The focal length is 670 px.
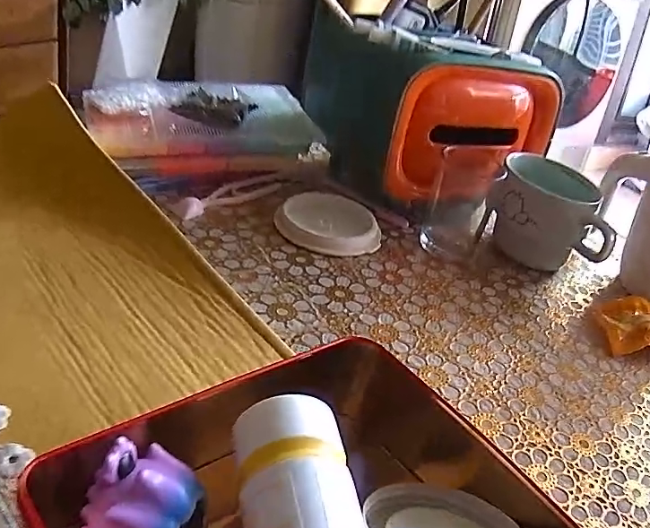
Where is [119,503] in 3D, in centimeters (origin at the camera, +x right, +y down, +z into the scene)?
(-7.4, 8.5, 22.3)

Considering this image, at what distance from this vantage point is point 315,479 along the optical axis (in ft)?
0.756

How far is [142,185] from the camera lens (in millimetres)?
519

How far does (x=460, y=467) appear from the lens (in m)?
0.294

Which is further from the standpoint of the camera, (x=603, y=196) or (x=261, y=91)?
(x=261, y=91)

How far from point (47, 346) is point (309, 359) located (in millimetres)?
163

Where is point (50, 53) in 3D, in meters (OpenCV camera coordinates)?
(-0.626, -0.526, 1.454)

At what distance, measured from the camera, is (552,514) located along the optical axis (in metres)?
0.256

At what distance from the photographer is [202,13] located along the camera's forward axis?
168.8 centimetres

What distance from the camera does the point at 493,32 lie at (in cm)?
170.2

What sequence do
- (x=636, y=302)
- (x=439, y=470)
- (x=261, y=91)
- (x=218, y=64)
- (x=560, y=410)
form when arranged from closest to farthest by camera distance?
(x=439, y=470), (x=560, y=410), (x=636, y=302), (x=261, y=91), (x=218, y=64)

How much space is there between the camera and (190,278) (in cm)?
43.6

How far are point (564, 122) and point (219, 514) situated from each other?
208.0 centimetres

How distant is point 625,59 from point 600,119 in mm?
256

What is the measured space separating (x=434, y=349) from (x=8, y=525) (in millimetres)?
279

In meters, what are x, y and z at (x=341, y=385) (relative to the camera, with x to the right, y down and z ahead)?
(0.008, 0.059, 0.327)

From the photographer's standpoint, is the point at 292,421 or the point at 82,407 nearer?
the point at 292,421

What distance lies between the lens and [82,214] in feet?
1.552

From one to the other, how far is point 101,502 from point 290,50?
5.345 ft

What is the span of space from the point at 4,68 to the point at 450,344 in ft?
4.496

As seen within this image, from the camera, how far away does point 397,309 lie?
45.9cm

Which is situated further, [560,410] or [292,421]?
[560,410]

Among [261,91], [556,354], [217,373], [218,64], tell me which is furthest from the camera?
[218,64]
